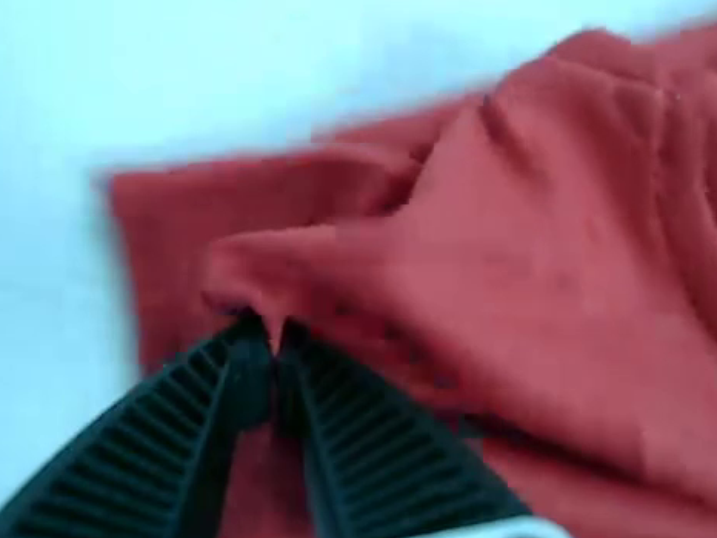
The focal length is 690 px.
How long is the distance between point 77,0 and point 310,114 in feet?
0.202

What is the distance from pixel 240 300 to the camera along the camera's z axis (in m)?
0.134

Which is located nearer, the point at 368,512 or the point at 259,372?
the point at 368,512

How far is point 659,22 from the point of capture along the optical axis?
0.156 meters

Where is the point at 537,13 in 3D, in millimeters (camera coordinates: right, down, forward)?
(40, -57, 156)

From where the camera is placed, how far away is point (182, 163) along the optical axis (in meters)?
0.161

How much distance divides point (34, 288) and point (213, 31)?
0.076 m

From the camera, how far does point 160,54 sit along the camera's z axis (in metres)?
0.159

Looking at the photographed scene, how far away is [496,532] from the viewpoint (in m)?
0.080

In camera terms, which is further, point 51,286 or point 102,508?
point 51,286

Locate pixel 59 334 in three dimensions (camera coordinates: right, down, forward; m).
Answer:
(-0.074, 0.016, 0.168)

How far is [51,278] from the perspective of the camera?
0.167m

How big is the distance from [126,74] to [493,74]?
85mm

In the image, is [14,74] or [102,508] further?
[14,74]

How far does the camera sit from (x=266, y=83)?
0.159 m

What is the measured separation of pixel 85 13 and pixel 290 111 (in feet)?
0.178

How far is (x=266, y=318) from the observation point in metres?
0.134
